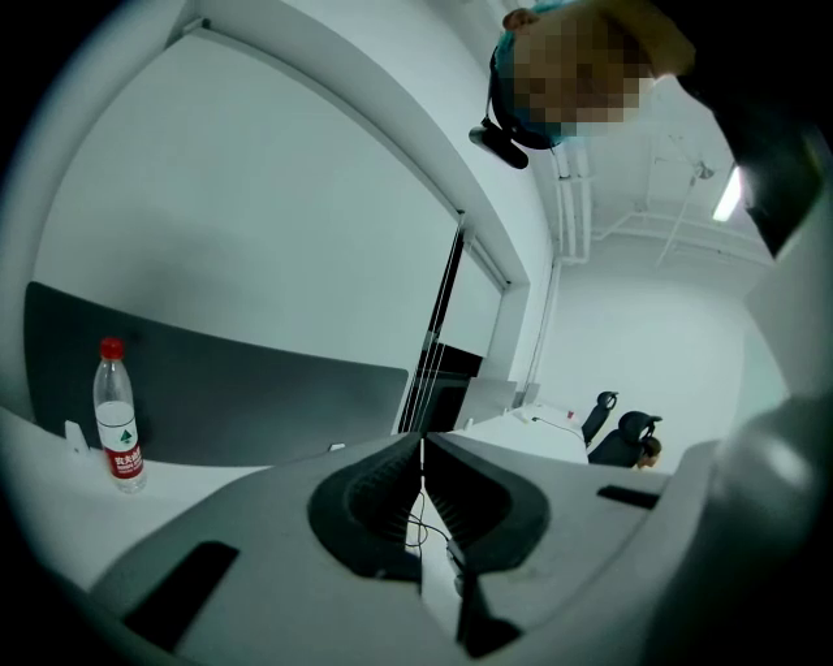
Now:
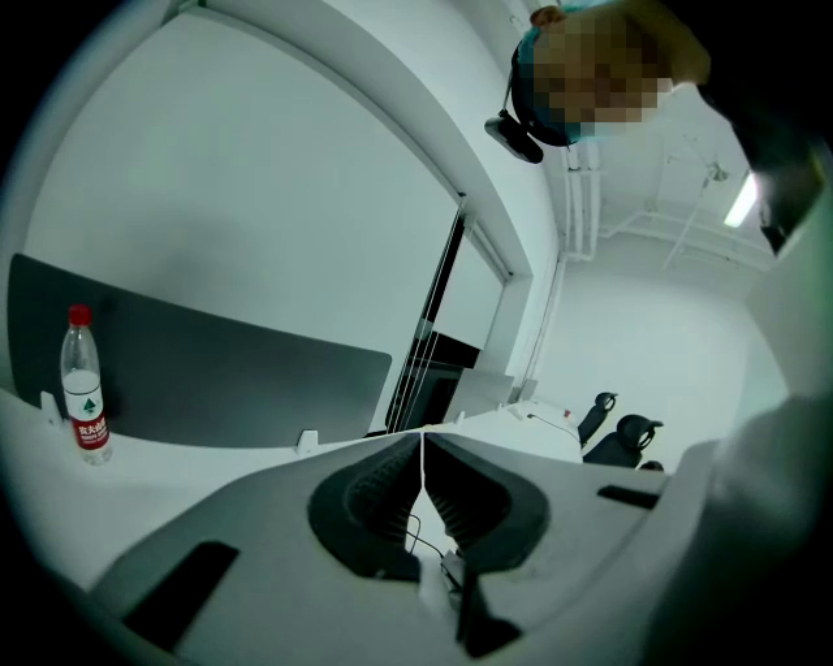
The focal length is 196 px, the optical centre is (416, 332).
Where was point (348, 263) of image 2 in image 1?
[361, 285]
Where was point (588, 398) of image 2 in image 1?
[590, 398]
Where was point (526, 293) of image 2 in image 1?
[524, 300]
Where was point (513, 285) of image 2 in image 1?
[511, 293]
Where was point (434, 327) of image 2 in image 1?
[439, 338]
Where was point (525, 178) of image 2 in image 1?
[518, 191]
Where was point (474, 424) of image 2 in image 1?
[480, 429]
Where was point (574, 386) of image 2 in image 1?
[576, 388]
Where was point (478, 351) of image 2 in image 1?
[481, 359]
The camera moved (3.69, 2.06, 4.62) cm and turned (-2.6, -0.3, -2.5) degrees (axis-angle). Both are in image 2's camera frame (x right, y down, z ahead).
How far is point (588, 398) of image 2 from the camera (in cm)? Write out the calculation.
Match in image 1: (590, 398)
Lens distortion: too large to triangulate
Depth by eye: about 180.7 cm
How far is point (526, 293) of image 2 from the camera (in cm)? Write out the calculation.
Match in image 1: (524, 300)
Lens distortion: too large to triangulate
Depth by eye: about 133.3 cm
